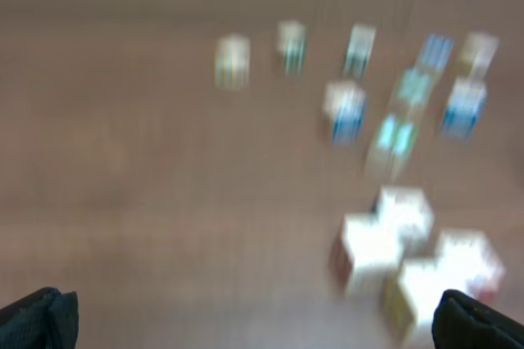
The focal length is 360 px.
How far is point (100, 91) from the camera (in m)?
0.399
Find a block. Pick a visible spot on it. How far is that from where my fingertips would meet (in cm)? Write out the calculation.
Where the fingertips would meet: at (238, 310), depth ~ 9.5 cm
Block: at (368, 253), depth ~ 21.8 cm
Forward = object depth - fingertip depth = 21.8 - 9.5 = 12.3 cm
Right of the fingertips ~ 7.7 cm
Down from the fingertips ~ 1.0 cm
Total distance = sqrt(forward**2 + right**2 + down**2) = sqrt(12.3**2 + 7.7**2 + 1.0**2) = 14.5 cm
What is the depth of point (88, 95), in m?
0.393
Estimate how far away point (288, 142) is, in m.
0.346
